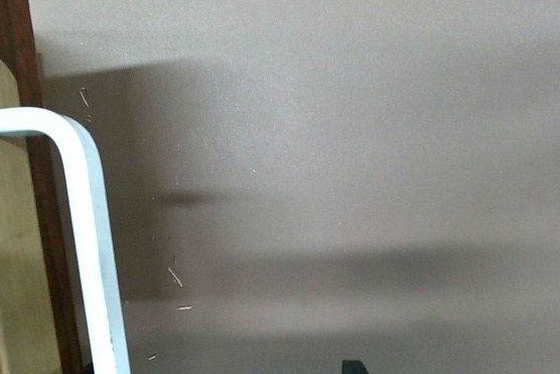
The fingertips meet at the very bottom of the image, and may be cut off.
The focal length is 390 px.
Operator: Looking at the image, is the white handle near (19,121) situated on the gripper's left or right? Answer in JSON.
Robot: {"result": "left"}
